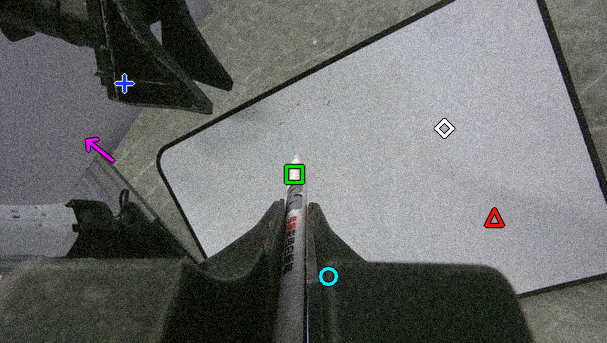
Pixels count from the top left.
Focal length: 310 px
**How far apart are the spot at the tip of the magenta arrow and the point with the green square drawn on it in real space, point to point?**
734 mm.

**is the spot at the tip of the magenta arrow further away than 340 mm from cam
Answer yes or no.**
Yes.

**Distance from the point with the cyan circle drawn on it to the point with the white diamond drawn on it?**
290 mm.

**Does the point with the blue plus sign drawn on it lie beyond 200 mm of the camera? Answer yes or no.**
Yes.

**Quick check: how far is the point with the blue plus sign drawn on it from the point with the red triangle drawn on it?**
368 mm.

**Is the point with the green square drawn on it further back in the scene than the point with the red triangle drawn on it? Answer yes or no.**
No.

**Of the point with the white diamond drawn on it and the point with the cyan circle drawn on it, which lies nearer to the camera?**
The point with the cyan circle drawn on it.

